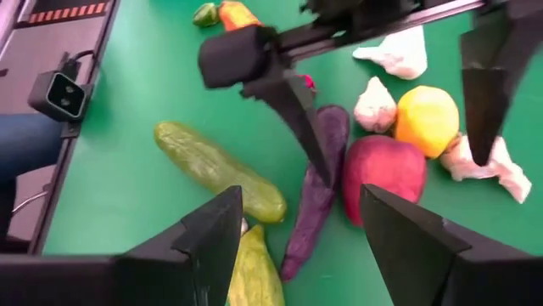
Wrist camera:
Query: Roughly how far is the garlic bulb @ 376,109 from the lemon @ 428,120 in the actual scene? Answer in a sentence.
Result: I get 4.6cm.
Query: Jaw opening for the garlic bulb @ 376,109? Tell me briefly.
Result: Probably around 3.9cm.
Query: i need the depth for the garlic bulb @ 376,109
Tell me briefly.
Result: Around 25.9cm.
